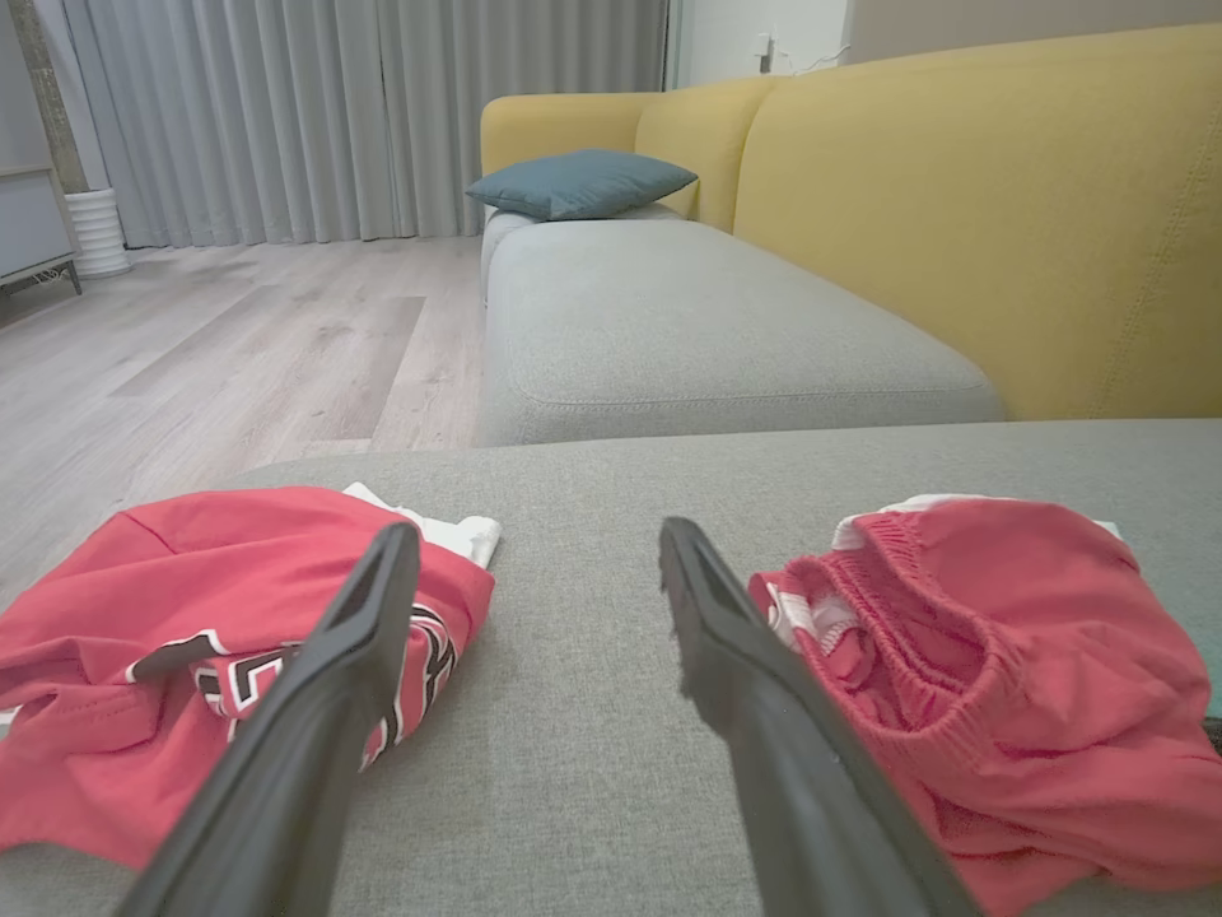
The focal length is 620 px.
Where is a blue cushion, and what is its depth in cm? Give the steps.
Position in the image: (588, 182)
Edges: (466, 191), (696, 178)
Size in pixels = √((696 − 466)² + (191 − 178)²) = 230 px
True size ≈ 65.1 cm
Distance = focal length × true size / size in pixels = 620 × 65.1 / 230 = 175.5 cm
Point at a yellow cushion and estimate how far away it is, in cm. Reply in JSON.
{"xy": [1069, 192], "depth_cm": 61.3}
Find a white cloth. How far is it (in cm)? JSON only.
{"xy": [480, 536], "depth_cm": 33.1}
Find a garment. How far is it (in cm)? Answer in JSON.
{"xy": [135, 651], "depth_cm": 22.0}
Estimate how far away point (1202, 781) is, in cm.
16.0
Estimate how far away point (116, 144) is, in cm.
325.0
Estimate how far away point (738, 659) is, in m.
0.07
